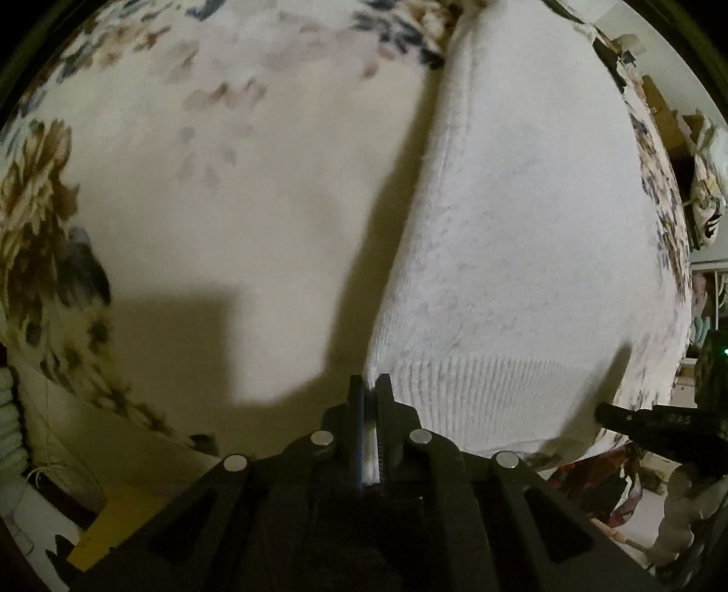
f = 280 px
Measured from the camera, pixel column 404, row 344 is 115 mm away.
Pixel column 251, row 448 and pixel column 340, row 442 sit about 75 mm from each other.
The depth of pixel column 432, row 420 is 132 mm.
